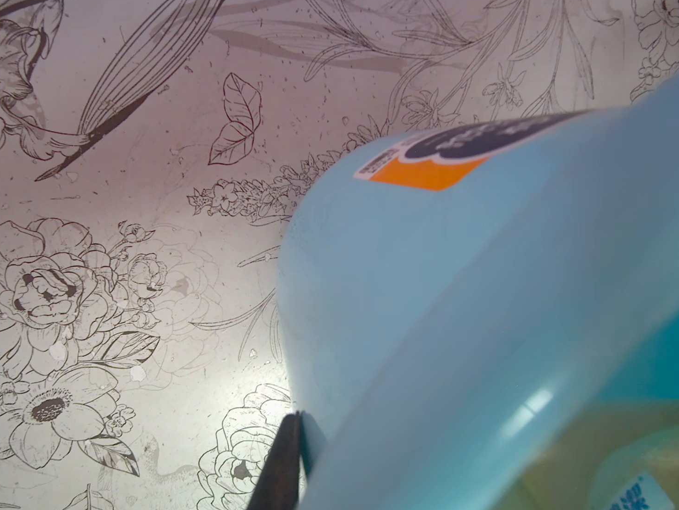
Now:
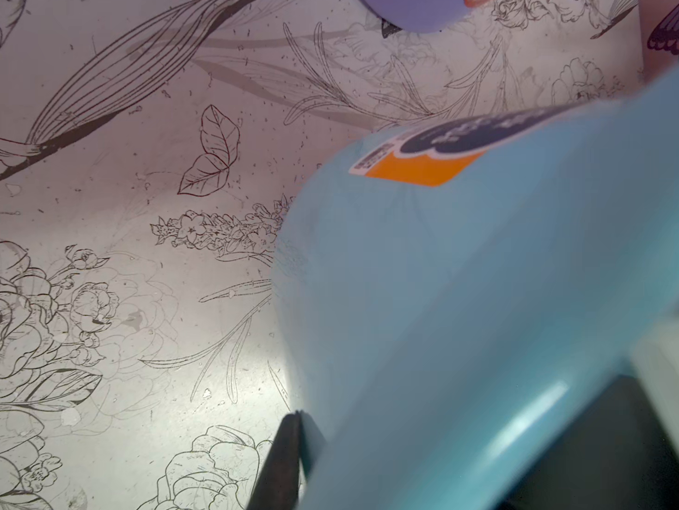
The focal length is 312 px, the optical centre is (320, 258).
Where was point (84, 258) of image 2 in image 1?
[134, 232]
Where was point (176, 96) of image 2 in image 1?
[198, 70]
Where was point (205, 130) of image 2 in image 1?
[228, 99]
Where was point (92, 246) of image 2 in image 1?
[139, 221]
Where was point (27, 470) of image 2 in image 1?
[109, 418]
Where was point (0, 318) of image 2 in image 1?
[74, 288]
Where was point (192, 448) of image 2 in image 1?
[244, 404]
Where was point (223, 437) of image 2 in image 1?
[272, 395]
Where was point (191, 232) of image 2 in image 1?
[224, 200]
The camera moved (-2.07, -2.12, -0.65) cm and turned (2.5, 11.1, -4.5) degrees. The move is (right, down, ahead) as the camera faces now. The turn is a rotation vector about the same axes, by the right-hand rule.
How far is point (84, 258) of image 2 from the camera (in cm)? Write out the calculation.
Match in image 1: (134, 232)
Lens distortion: small
With the camera's turn undone = (134, 232) rotated by (-2.5, -11.1, 4.5) degrees = (44, 224)
Shift in x = 44 − 84 = -40 px
Pixels from centre = 44 − 320 = -276 px
Depth = (focal length × move right − pixels from centre × move ahead) ÷ shift = (312 × (-2.07) − (-276) × (-0.65)) ÷ (-40) = (-645.84 − 179.4) ÷ (-40) = -825.24 ÷ (-40) = 20.6 cm
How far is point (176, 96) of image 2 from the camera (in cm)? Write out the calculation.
Match in image 1: (198, 70)
Lens distortion: small, but non-square pixels can throw off triangulation
Estimated depth ≈ 22.1 cm
